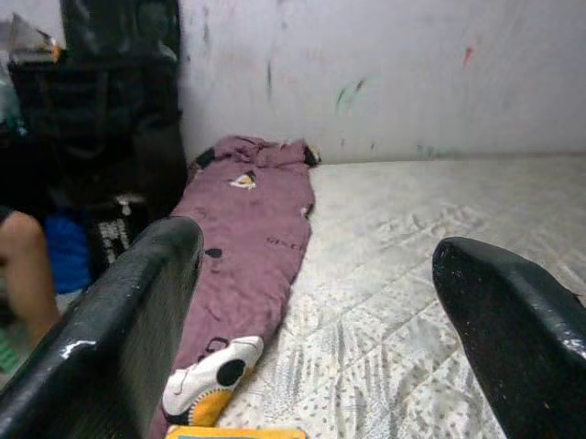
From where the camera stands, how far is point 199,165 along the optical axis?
1.42 metres

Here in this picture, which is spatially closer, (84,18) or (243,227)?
(243,227)

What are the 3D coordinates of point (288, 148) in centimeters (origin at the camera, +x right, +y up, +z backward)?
(-2.5, 26.1, -138.8)

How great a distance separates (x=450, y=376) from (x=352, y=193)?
2.363ft

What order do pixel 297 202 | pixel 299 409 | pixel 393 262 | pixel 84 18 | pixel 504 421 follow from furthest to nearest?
pixel 84 18, pixel 297 202, pixel 393 262, pixel 299 409, pixel 504 421

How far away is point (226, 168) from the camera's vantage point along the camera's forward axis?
4.353ft

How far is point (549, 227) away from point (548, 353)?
1.03 m

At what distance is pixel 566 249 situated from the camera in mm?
819

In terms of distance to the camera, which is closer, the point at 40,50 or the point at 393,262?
the point at 393,262

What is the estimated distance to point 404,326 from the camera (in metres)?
0.64

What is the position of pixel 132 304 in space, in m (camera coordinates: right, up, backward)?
(-0.028, -0.015, -0.063)

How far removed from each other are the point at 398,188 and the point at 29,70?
114.7cm

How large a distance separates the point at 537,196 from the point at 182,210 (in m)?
1.04

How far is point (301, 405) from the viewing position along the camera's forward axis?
518 millimetres

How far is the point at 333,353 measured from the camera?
23.61 inches

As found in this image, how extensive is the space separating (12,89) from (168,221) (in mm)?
1541

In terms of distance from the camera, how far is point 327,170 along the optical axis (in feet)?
4.61

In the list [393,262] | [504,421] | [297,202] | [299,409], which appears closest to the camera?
[504,421]

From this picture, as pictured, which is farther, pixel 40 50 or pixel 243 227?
pixel 40 50

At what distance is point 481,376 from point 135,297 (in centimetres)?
7.4

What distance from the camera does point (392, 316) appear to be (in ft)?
2.18

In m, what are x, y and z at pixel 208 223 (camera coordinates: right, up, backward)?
(-0.237, -0.014, -1.008)

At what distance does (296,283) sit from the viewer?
0.78 meters
